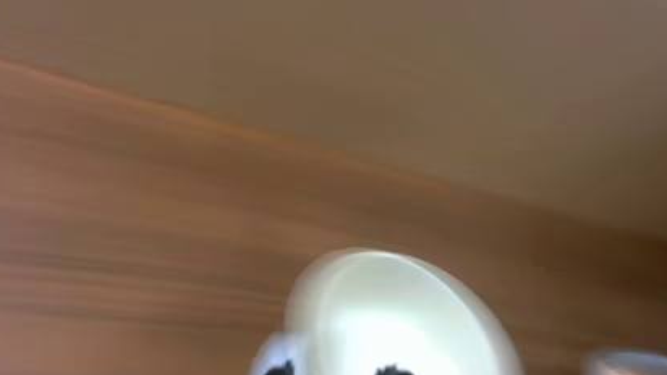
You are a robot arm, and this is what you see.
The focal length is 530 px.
**Question:** Pixel (599, 12): more than 930 mm from the lens or not?
(A) No
(B) Yes
**Answer:** (A) No

**Question:** Give the depth of the bowl @ (420, 340) relative to the camera.
(A) 700 mm
(B) 1913 mm
(C) 423 mm
(D) 1157 mm
**Answer:** (C) 423 mm

**Question:** Tell me which of pixel (620, 275) and pixel (219, 75) sits nearer to the lens.
(A) pixel (219, 75)
(B) pixel (620, 275)
**Answer:** (A) pixel (219, 75)

**Question:** In terms of distance from the camera, does pixel (4, 0) exceed pixel (455, 309)?
(A) No
(B) Yes
**Answer:** (B) Yes

**Question:** What's the depth of pixel (378, 10) in this frame?
(A) 899 mm
(B) 1491 mm
(C) 542 mm
(D) 2475 mm
**Answer:** (C) 542 mm

**Question:** Tell me the distance from the camera to pixel (96, 198).
(A) 213 mm
(B) 466 mm
(C) 98 mm
**Answer:** (B) 466 mm

**Question:** Could you tell me how far apart pixel (96, 198) and the bowl @ (420, 340) really are?
(A) 305 mm
(B) 150 mm
(C) 619 mm
(D) 1255 mm
**Answer:** (A) 305 mm

